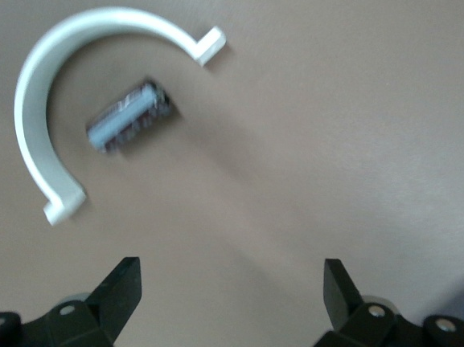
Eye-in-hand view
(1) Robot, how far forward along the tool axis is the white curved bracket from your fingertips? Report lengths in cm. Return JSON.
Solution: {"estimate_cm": 6.6}
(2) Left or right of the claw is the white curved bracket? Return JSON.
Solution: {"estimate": "left"}
